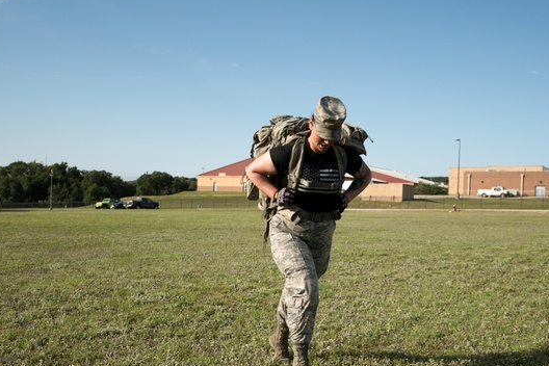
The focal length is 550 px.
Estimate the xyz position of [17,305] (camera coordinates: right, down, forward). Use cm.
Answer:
(-381, 184, 852)

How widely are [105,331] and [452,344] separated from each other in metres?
4.20

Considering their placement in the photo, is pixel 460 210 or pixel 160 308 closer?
pixel 160 308

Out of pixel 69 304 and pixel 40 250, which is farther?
pixel 40 250

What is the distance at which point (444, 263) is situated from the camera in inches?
522

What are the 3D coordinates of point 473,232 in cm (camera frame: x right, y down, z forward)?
(921, 229, 2470)

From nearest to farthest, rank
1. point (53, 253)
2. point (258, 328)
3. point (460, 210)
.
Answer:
point (258, 328), point (53, 253), point (460, 210)

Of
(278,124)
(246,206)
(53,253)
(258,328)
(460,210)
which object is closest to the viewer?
(278,124)

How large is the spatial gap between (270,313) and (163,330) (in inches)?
65.3

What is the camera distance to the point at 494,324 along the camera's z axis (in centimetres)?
701

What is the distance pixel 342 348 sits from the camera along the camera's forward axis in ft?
19.9

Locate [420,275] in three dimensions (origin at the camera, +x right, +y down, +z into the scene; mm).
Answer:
(3118, 1965, 11431)

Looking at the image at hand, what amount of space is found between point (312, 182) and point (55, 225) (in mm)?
27729

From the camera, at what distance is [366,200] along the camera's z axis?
7788cm

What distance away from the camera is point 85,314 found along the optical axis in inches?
311

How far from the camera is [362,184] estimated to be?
228 inches

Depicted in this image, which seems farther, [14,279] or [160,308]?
[14,279]

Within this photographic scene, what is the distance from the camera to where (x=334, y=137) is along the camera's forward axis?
194 inches

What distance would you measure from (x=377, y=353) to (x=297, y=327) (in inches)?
55.0

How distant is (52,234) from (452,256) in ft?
52.7

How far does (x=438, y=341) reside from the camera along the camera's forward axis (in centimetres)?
630

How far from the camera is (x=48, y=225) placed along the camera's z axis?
98.7 feet

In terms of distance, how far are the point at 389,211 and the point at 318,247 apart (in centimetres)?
5162
